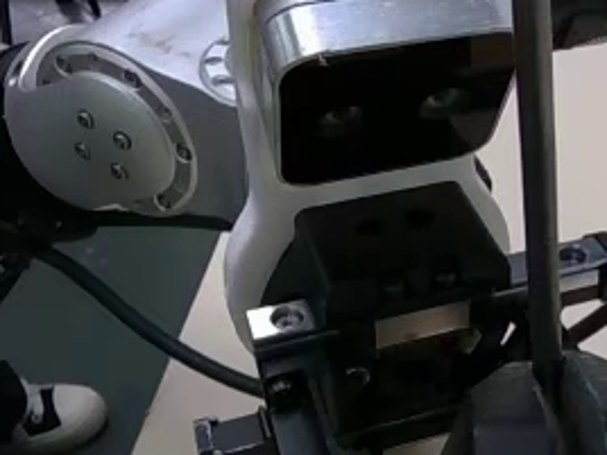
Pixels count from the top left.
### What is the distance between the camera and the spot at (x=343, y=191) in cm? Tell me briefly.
Close to 16.7 centimetres.

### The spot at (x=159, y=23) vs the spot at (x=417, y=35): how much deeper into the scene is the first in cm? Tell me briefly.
13.1 centimetres, approximately.

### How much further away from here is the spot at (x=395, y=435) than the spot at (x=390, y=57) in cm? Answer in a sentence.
The spot at (x=395, y=435) is 3.7 centimetres farther back.

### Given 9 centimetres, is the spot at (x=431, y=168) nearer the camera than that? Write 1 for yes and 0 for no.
0

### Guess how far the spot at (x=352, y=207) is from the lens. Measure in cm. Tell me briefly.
About 17.0 centimetres from the camera.

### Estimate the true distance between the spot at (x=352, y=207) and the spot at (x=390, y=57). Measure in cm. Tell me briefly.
Somewhere around 4.2 centimetres.

